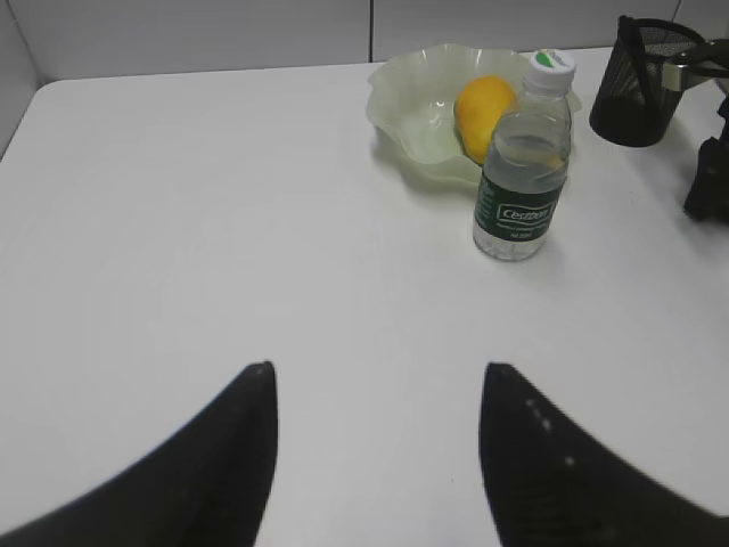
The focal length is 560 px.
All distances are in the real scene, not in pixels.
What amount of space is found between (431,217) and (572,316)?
0.494 feet

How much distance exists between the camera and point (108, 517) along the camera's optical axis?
0.216 feet

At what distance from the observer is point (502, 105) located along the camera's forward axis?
55.1cm

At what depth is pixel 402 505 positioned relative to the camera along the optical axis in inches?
13.25

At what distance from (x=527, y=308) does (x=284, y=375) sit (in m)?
0.20

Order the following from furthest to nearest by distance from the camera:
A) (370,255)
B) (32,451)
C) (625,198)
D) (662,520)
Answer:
(625,198)
(370,255)
(32,451)
(662,520)

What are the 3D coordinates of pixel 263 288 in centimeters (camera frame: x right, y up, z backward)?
(-8.1, -2.8, -45.2)

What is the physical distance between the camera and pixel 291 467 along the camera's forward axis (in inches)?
13.84

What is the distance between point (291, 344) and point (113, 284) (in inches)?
6.24

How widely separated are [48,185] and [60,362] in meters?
0.21

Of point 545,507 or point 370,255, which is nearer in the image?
point 545,507

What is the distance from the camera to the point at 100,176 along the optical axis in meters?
0.55

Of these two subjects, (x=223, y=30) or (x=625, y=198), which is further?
(x=223, y=30)

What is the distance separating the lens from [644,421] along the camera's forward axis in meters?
0.38

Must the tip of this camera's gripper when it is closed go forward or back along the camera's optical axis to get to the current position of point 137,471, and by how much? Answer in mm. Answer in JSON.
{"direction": "back", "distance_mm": 42}

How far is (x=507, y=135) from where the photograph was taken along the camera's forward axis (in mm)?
410

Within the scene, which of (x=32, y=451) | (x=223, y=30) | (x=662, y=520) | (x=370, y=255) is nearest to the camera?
(x=662, y=520)

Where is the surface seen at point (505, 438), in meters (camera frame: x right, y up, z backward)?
(0.025, -0.033, -0.100)

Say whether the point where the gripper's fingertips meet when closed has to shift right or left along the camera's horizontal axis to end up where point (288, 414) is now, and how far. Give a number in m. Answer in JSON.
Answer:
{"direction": "left", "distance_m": 0.054}

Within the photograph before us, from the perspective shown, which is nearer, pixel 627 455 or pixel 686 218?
pixel 627 455

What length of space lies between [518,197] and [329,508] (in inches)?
10.03

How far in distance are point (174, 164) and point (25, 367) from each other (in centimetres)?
24.0

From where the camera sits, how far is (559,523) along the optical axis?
75 millimetres

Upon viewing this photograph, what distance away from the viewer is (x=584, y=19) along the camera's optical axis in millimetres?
709

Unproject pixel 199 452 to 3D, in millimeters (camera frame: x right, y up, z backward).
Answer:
(-24, -29, -82)

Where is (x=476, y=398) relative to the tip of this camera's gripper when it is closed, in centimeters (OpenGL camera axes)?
(7.4, -6.4, -26.6)

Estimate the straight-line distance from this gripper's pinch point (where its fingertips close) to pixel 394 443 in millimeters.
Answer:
259
